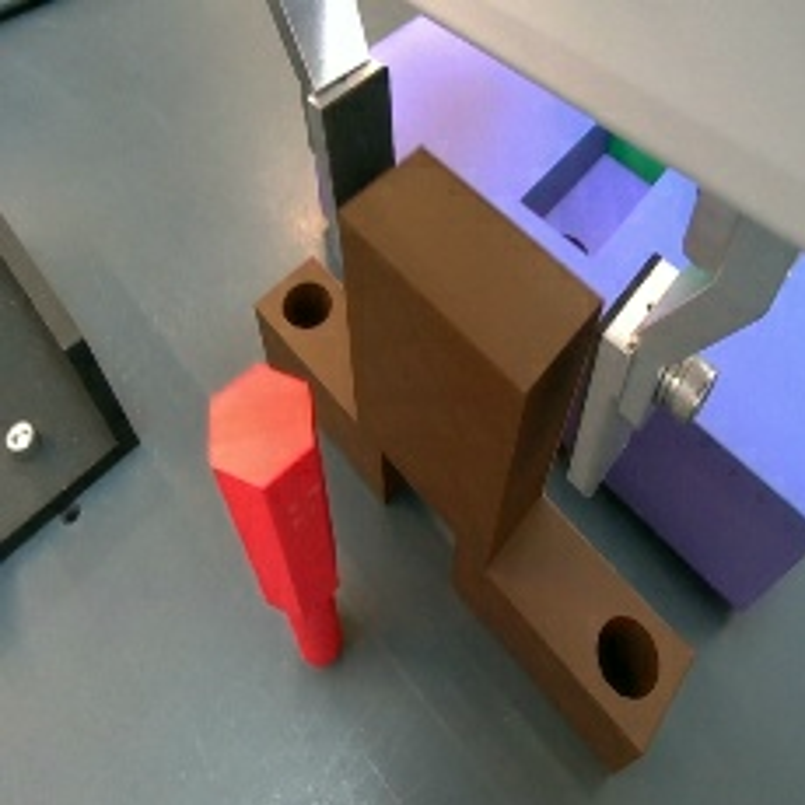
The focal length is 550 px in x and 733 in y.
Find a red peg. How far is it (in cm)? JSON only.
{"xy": [267, 463], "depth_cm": 10.4}
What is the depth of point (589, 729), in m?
0.173
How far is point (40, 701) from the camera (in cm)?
17.8
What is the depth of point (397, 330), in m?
0.140
